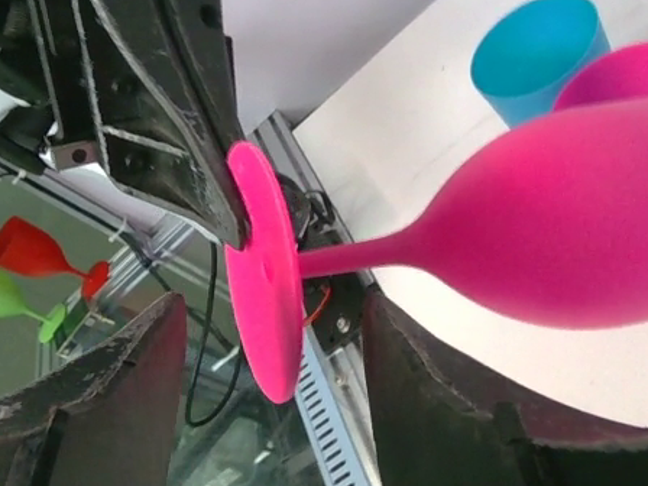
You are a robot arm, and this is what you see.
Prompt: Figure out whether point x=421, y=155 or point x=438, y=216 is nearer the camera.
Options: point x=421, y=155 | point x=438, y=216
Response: point x=438, y=216

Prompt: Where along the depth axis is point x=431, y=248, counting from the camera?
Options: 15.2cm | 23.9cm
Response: 15.2cm

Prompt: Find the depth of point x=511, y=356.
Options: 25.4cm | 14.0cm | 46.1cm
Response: 46.1cm

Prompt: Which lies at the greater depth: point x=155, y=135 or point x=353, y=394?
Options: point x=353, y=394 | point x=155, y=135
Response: point x=353, y=394

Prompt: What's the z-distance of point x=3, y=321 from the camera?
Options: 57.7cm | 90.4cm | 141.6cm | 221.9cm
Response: 90.4cm

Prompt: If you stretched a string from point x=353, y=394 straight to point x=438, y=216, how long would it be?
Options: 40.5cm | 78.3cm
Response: 40.5cm

